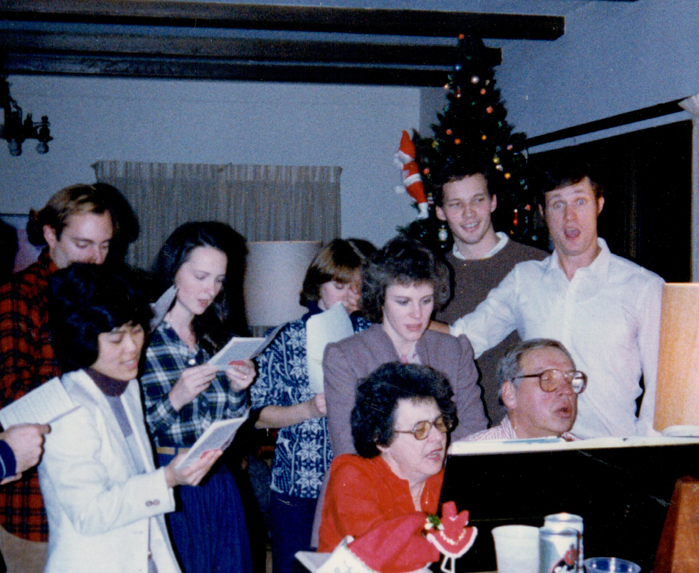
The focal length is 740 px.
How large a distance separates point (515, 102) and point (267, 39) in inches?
76.2

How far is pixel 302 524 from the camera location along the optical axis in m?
2.51

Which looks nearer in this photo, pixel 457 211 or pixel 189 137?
pixel 457 211

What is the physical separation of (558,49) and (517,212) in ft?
4.66

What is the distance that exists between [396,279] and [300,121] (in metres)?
5.04

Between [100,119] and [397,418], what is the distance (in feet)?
18.4

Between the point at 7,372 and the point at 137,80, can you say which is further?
the point at 137,80

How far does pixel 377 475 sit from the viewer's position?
179 centimetres

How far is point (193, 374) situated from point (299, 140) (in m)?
5.09

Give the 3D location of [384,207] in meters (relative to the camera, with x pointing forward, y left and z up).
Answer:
(7.10, -0.34, 0.76)

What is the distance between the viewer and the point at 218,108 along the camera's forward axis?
6.81 metres

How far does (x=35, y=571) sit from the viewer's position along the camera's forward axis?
2.27 meters

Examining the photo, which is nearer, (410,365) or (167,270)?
(410,365)

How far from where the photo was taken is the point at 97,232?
2.33 meters

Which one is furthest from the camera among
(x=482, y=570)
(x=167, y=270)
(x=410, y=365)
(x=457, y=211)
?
(x=457, y=211)

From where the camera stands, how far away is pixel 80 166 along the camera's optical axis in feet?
21.6

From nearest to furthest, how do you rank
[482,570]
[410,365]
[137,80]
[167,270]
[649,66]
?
1. [482,570]
2. [410,365]
3. [167,270]
4. [649,66]
5. [137,80]

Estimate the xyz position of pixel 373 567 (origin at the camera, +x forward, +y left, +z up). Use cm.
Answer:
(148, -5, -57)

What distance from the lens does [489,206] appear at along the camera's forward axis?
9.44 ft

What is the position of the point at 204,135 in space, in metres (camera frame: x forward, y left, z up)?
(6.80, 1.33, 1.38)

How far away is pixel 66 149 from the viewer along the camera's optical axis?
6.54 metres

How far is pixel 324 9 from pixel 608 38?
1733 millimetres

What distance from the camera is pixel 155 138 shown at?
6694 millimetres
